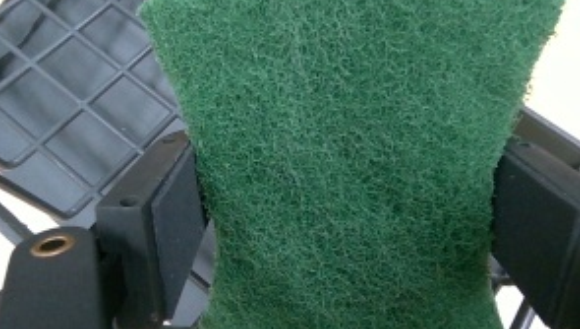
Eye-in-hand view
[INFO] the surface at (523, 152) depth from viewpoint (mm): 75
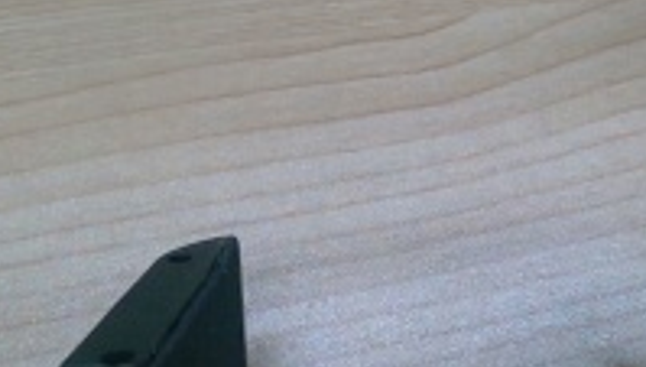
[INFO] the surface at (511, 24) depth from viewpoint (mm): 148
